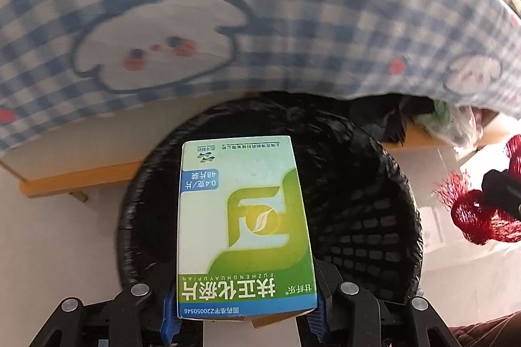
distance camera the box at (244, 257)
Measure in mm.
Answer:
82
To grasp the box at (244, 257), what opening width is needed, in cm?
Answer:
4.7
